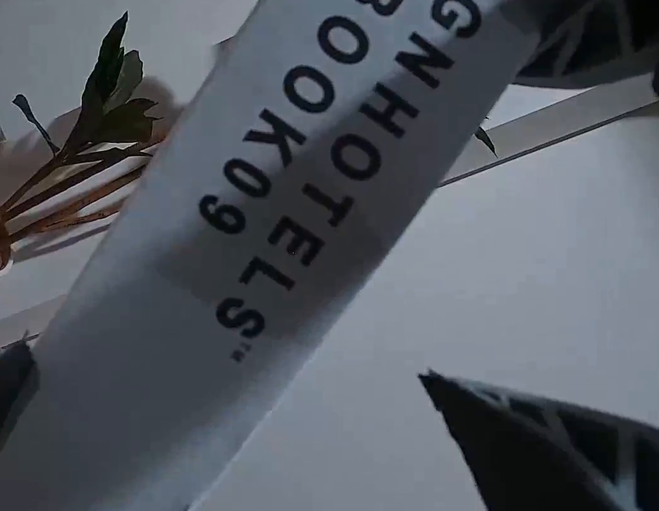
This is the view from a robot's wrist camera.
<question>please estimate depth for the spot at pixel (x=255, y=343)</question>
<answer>The depth is 11.4 cm.</answer>
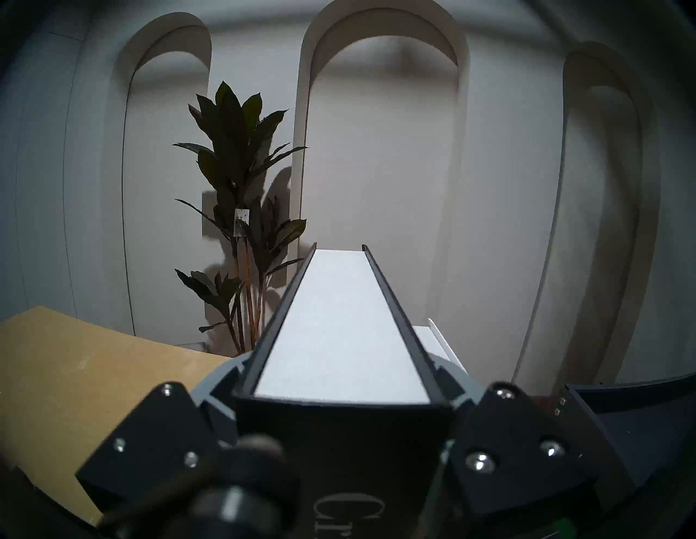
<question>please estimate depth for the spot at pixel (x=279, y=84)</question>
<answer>The depth is 118.3 cm.</answer>
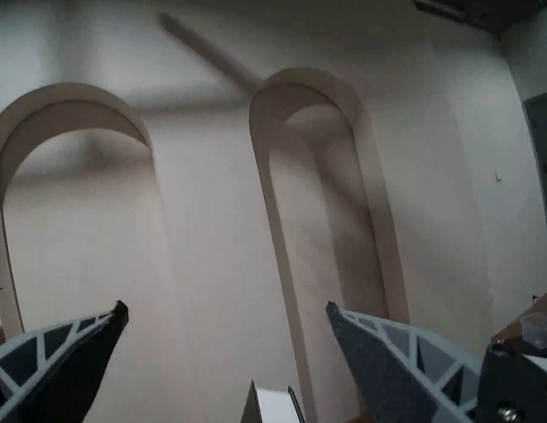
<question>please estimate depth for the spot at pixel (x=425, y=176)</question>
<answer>The depth is 194.4 cm.</answer>
